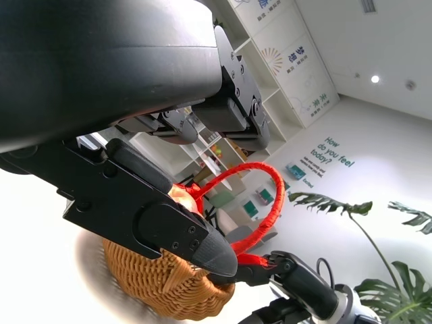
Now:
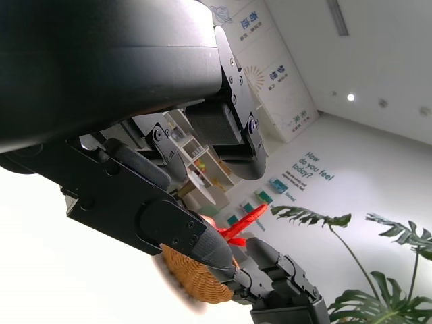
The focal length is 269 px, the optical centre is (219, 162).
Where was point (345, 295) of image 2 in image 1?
[365, 284]
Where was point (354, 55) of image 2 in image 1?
[380, 33]
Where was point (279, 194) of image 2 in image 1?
[297, 180]
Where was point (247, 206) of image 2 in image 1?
[263, 192]
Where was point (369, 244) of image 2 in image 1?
[390, 233]
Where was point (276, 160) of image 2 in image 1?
[294, 145]
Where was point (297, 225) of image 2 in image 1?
[315, 212]
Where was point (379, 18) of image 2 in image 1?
out of view
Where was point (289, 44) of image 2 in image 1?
[310, 24]
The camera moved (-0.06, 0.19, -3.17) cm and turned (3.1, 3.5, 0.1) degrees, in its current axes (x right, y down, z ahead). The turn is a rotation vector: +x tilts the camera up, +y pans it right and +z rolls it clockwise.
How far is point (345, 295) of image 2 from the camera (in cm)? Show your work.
Same point in image 1: (365, 284)
Lens distortion: small
Corrected for the turn = (365, 284) rotated by (-3.1, -3.5, -0.1) degrees = (348, 298)
Parallax in x = 348 - 345 = 3 px, too small to triangulate
Estimated depth ≈ 150.0 cm
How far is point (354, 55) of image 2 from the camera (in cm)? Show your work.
Same point in image 1: (380, 33)
Lens distortion: small
Corrected for the turn = (380, 33) rotated by (-3.1, -3.5, -0.1) degrees = (355, 54)
Parallax in x = 355 - 354 = 1 px, too small to triangulate
Estimated depth ≈ 280.0 cm
